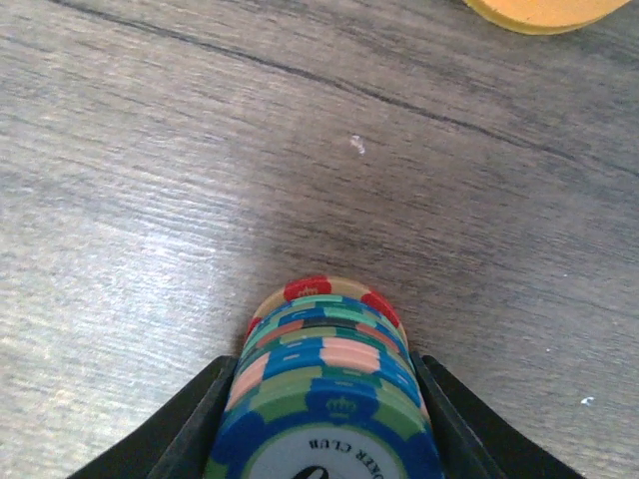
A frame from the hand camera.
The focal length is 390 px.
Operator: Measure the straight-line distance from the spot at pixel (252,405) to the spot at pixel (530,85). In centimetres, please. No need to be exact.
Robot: 8
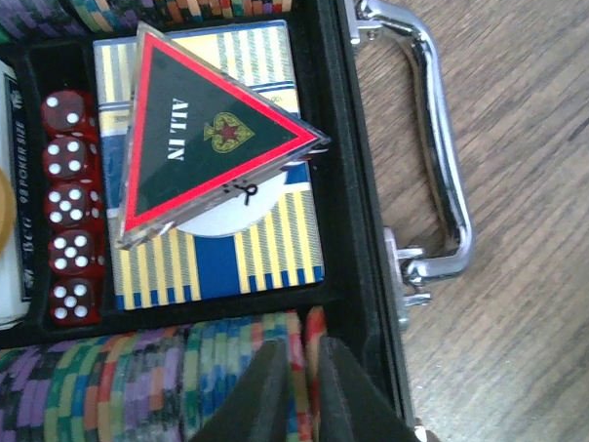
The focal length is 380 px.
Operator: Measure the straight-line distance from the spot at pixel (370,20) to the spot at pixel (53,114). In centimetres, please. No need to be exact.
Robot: 12
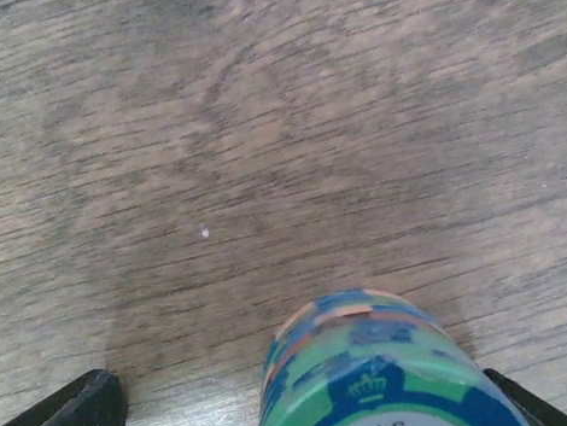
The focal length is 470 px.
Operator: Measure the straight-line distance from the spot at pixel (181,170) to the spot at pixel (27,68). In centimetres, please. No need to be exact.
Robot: 4
